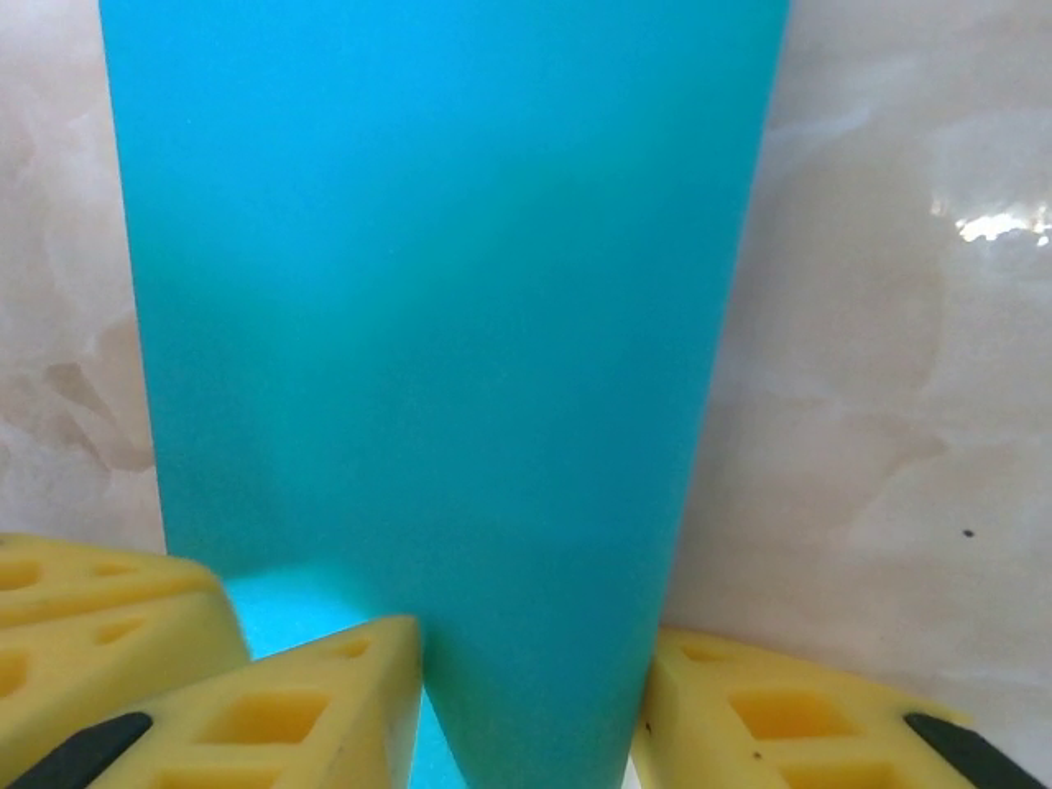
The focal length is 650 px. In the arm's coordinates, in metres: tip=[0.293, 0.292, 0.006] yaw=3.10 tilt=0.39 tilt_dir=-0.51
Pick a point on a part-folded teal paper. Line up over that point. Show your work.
Part-folded teal paper: at (433, 230)
Going straight down, the gripper lands at: (530, 645)
Offset right in the image ≈ -0.009 m
Offset up in the image ≈ 0.059 m
Image right, in the arm's axes = (cos(yaw), sin(yaw)) = (cos(3.10), sin(3.10)) = (-0.999, 0.042)
Image up, in the arm's axes = (-sin(yaw), cos(yaw)) = (-0.042, -0.999)
Move = offset right × image right + offset up × image up = -0.009 × (-0.999, 0.042) + 0.059 × (-0.042, -0.999) = (0.007, -0.059) m
Goal = tip + move = (0.293, 0.292) + (0.007, -0.059) = (0.300, 0.233) m
Distance to move = √(0.007² + (-0.059)²) = 0.059 m
Lined up already (within 0.02 m)? 0.059 ≥ 0.02, so no
